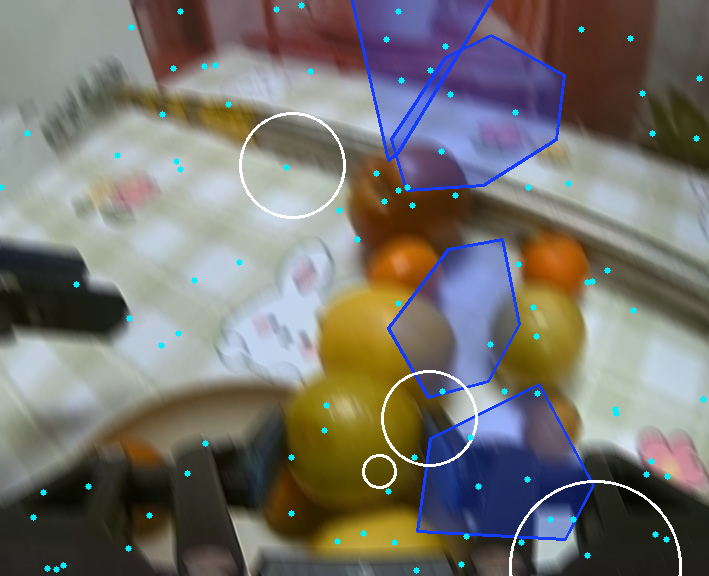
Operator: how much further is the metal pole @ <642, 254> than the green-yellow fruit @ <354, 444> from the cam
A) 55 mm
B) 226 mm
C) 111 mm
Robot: C
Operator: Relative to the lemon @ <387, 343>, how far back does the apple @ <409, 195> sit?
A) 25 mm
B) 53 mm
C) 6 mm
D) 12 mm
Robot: B
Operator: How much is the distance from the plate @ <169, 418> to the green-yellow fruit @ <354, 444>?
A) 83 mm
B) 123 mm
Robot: B
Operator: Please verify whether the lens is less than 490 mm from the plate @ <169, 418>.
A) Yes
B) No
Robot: A
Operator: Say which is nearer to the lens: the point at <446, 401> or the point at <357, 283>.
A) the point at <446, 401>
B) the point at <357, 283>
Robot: A
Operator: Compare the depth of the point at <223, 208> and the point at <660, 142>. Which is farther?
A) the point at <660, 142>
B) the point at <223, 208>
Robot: A
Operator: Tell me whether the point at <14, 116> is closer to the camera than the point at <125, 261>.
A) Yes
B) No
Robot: B
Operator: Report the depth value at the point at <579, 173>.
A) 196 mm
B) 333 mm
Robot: B
